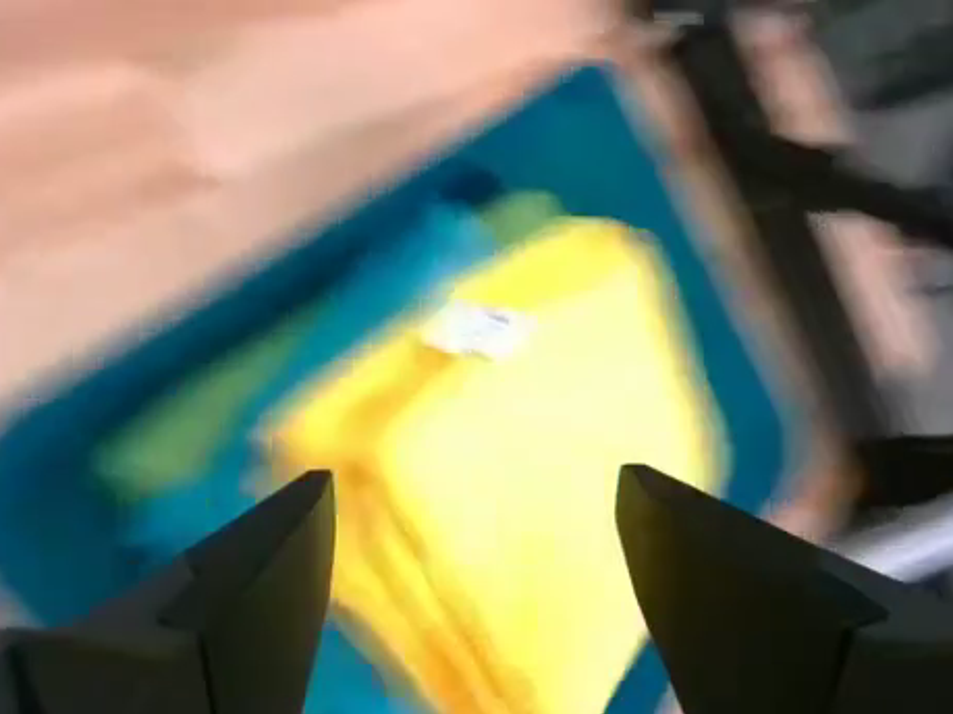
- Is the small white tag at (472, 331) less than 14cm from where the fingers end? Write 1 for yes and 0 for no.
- 1
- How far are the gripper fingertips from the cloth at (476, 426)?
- About 5.3cm straight-line.
